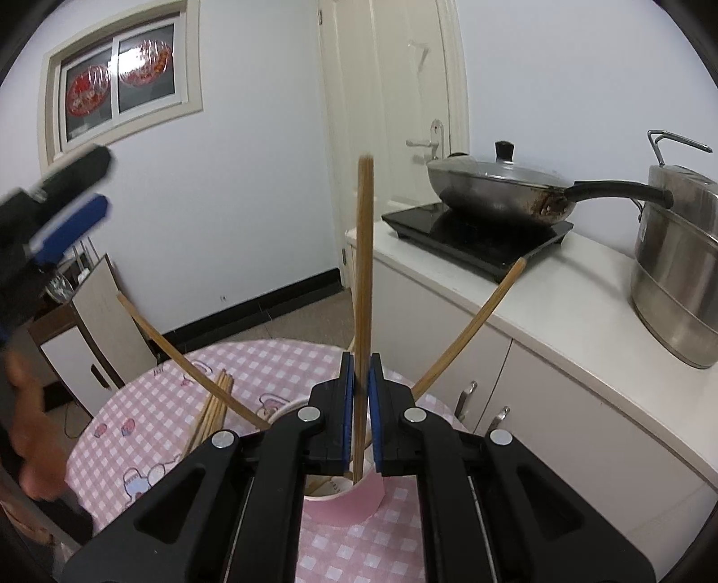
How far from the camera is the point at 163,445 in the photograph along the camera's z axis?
0.240 metres

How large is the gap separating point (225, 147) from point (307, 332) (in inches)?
43.89

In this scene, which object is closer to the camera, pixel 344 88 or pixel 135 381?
pixel 135 381

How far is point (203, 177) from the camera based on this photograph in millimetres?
1197

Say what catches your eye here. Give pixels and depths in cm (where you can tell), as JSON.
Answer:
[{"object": "upright wooden chopstick", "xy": [365, 269]}, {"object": "lidded wok", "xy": [494, 180], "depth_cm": 35.1}, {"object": "pink checked cloth", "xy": [148, 431], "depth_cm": 25.3}, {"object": "white counter", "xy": [561, 296], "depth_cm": 32.5}, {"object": "steel steamer pot", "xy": [678, 269]}, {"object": "pink paper cup", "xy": [341, 498], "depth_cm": 12.7}]

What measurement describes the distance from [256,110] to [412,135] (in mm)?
871

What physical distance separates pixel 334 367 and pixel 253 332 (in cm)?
133.0

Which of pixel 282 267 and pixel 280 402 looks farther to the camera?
pixel 282 267

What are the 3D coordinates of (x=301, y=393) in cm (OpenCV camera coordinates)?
(-6.8, 12.2, 31.5)

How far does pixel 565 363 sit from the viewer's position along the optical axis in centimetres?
23.5

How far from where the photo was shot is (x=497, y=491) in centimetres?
4.8

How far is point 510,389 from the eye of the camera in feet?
1.047

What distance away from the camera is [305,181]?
4.933 feet

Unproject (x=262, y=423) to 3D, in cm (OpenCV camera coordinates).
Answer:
(-6.0, 8.2, 15.4)

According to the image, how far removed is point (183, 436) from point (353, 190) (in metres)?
1.366

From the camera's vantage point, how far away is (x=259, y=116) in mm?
1199

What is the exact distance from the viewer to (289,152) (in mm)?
1375

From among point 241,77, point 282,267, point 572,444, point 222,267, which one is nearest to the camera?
point 572,444
